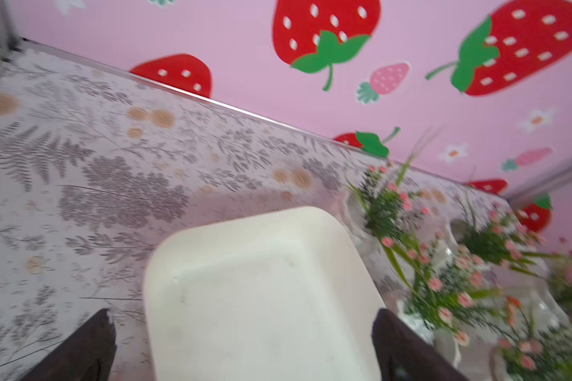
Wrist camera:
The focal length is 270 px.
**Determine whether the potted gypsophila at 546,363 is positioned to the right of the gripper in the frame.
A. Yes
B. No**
A

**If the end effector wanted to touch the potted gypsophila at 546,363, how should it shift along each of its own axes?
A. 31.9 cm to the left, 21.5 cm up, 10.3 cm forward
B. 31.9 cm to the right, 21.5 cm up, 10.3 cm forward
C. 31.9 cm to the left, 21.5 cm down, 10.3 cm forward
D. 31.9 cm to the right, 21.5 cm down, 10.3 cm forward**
D

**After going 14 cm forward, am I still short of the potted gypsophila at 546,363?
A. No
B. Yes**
A

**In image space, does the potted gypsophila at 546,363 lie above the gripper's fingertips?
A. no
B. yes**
A

